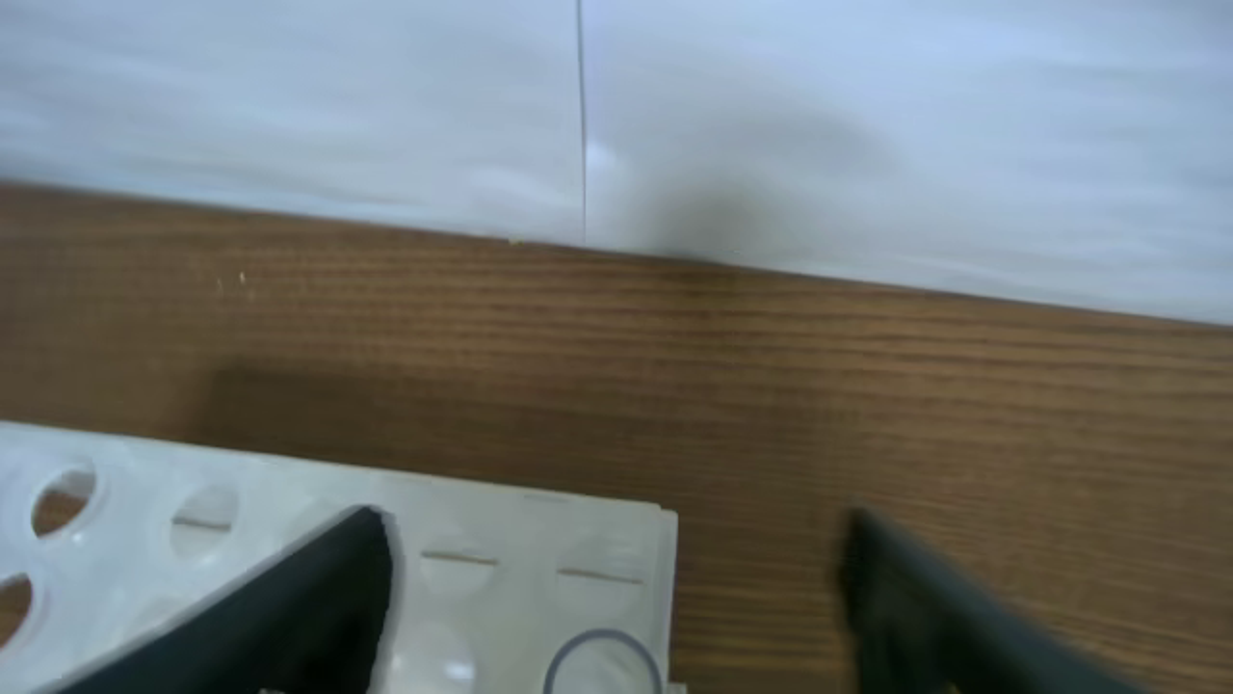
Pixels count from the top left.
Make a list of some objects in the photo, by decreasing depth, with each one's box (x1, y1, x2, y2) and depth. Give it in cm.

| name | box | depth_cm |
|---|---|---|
| white paper sheet | [0, 0, 582, 245] | 23.3 |
| white paper sheet | [582, 0, 1233, 324] | 21.3 |

